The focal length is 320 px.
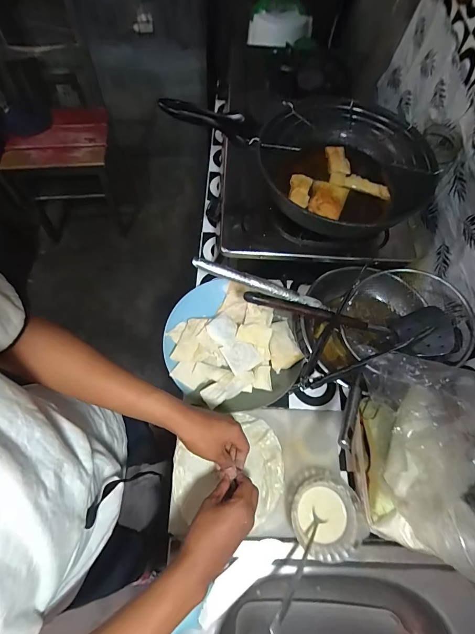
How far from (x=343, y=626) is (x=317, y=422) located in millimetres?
293

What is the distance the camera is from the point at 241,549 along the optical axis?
49.5cm

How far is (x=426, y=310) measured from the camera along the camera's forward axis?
1.973 feet

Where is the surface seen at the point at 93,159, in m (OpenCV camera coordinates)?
(-0.611, -0.666, 1.341)

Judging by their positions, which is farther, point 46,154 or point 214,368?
point 46,154

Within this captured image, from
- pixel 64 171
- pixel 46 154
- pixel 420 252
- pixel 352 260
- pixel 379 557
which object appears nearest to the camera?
pixel 379 557

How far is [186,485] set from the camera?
53.4 centimetres

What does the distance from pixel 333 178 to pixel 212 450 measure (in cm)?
53.9

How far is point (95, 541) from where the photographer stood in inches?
17.26

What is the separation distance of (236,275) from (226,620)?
1.902ft

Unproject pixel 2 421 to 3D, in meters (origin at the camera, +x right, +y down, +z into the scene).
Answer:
(-0.183, 0.081, 0.248)

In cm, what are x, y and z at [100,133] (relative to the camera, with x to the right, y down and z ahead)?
(-61.7, -82.4, 142.7)

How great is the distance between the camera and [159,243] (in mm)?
1784

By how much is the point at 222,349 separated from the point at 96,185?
4.578 ft

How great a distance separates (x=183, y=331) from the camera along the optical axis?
60.9cm

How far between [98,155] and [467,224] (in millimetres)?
1387

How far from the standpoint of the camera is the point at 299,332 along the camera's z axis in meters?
0.632

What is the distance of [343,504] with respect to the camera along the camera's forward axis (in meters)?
0.511

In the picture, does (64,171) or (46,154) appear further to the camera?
(64,171)

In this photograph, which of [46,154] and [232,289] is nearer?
[232,289]

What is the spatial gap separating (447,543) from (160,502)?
3.715 feet

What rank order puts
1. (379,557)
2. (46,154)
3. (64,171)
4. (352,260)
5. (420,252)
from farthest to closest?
(64,171), (46,154), (420,252), (352,260), (379,557)

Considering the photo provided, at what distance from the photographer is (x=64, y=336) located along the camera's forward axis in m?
0.384
